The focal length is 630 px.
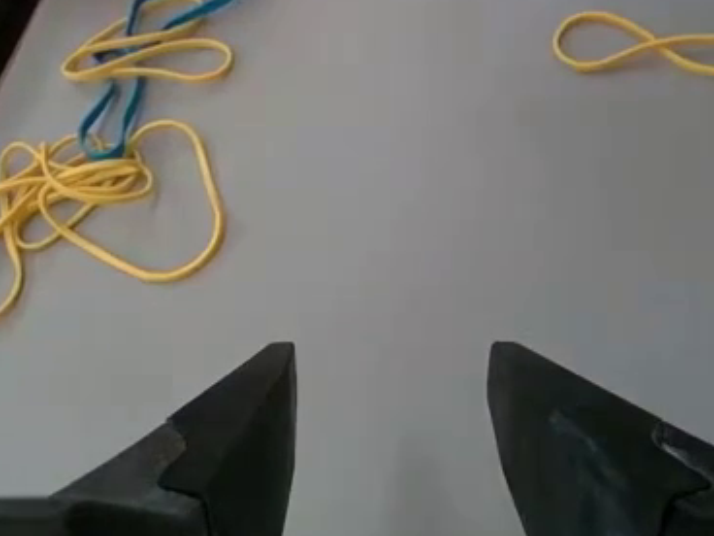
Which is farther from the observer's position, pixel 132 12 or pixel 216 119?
pixel 132 12

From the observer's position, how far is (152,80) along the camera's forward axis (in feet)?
0.91

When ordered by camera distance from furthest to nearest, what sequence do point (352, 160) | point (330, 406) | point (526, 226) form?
point (352, 160) > point (526, 226) > point (330, 406)

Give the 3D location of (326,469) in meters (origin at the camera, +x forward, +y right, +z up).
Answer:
(0.182, -0.009, -0.058)

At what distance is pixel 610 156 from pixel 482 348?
85mm

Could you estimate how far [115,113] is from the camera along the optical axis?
271mm

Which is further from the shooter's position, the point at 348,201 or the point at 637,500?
the point at 348,201

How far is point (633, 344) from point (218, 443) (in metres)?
0.15

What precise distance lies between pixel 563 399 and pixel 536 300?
0.12 metres

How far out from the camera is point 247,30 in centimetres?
28.5

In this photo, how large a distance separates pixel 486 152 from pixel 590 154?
0.04 m

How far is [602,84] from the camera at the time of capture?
237 millimetres

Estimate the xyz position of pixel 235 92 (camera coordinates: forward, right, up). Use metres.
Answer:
(0.266, -0.052, 0.075)

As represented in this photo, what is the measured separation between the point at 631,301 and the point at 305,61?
0.16 m

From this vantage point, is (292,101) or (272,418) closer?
(272,418)

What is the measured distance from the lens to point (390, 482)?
17.7cm

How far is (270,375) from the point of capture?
90mm

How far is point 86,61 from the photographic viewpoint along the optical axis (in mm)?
292

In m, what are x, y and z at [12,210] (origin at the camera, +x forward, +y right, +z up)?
(0.241, -0.136, 0.023)

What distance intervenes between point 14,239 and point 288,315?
119 mm

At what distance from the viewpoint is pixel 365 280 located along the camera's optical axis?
0.21 meters

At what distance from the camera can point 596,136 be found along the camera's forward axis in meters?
0.23

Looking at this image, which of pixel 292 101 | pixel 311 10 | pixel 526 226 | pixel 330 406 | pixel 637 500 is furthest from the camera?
pixel 311 10
